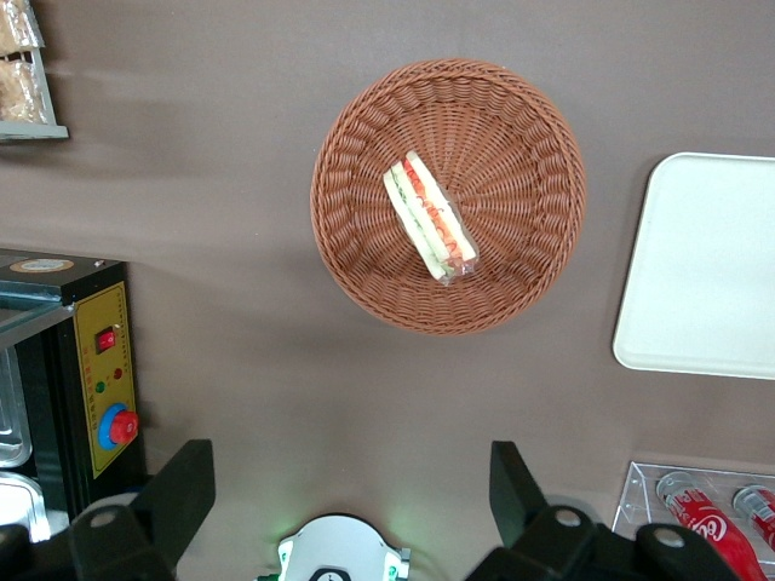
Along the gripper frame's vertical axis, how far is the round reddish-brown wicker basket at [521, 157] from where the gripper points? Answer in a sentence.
In the gripper frame, the vertical correction needed to align with the round reddish-brown wicker basket at [521, 157] is 0.145 m up.

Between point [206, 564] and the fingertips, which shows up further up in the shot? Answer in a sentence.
The fingertips are further up in the shot.

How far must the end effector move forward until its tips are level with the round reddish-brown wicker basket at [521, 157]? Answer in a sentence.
The fingertips would come level with the round reddish-brown wicker basket at [521, 157] after a forward move of 0.387 m.

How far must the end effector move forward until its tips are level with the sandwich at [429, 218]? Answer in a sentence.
The fingertips would come level with the sandwich at [429, 218] after a forward move of 0.324 m.

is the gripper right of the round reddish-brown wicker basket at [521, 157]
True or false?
false

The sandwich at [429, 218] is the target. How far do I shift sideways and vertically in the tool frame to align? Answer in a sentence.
The alignment correction needed for the sandwich at [429, 218] in the gripper's own frame is 0.052 m right and 0.078 m up.

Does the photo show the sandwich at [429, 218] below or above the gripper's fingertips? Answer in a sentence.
In the photo, the sandwich at [429, 218] is above the gripper's fingertips.

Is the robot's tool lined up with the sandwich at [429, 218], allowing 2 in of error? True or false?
false

